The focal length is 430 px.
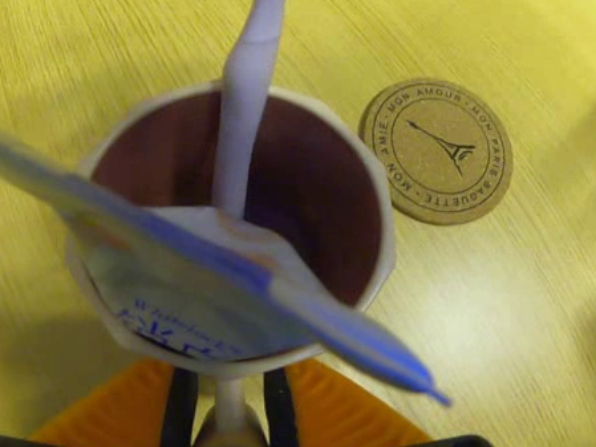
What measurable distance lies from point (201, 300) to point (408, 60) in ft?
0.730

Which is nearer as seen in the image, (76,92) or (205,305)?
(205,305)

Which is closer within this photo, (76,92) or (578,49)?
(76,92)

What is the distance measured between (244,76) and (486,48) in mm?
233

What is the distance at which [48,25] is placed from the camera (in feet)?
0.703

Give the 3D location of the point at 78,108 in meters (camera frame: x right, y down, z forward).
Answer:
(-0.122, -0.071, 0.206)

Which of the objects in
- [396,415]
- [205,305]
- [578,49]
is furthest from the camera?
[578,49]

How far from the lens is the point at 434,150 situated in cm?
22.4

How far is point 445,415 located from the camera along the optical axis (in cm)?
19.7

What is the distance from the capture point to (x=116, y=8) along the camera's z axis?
223 mm

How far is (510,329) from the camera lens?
21.0cm

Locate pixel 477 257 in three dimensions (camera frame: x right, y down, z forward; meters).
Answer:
(0.097, 0.024, 0.216)

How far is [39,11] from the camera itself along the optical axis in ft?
0.708

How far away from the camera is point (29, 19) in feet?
0.701

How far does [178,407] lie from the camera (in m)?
0.104

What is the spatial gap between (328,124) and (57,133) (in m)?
0.173

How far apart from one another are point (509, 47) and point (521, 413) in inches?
10.58

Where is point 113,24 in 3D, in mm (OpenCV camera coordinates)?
(-114, -140, 220)

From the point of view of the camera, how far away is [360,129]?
0.223 m

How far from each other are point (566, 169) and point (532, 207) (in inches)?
1.78

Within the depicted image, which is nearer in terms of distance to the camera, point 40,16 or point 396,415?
point 396,415

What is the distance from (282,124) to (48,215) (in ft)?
0.499

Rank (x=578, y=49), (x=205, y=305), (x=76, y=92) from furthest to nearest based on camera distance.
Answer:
1. (x=578, y=49)
2. (x=76, y=92)
3. (x=205, y=305)
